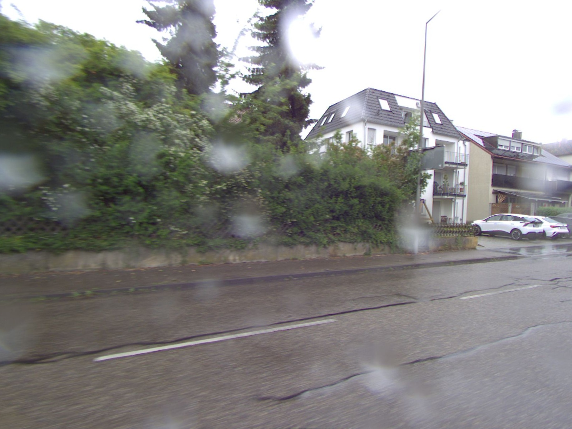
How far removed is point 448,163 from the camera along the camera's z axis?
1260 inches

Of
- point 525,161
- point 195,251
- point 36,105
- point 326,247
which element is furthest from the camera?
point 525,161

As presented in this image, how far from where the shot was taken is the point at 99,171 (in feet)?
26.5

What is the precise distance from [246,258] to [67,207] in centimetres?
441

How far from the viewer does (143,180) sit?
8752mm

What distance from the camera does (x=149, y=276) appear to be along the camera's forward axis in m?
8.83

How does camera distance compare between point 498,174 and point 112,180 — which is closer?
point 112,180

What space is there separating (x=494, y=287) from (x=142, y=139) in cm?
862

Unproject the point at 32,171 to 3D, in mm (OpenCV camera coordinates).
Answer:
(-5410, -888, 7897)

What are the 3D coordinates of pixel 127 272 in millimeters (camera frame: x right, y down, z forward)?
(-3788, 1353, 8701)

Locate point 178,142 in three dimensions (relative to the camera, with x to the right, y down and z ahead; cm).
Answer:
(-280, -181, 947)

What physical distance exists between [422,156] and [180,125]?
8513 mm

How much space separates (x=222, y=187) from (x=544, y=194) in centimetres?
4125

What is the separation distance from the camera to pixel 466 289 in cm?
694

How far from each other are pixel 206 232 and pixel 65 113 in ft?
13.5

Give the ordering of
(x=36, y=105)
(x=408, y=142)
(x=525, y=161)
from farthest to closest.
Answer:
(x=525, y=161)
(x=408, y=142)
(x=36, y=105)

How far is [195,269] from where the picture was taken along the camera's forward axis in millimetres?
9280

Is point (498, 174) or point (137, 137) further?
point (498, 174)

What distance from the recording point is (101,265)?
843cm

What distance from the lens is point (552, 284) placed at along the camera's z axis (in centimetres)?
750

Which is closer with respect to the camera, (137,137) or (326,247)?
(137,137)

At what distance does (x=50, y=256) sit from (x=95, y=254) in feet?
2.76

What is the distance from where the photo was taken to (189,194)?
934 cm
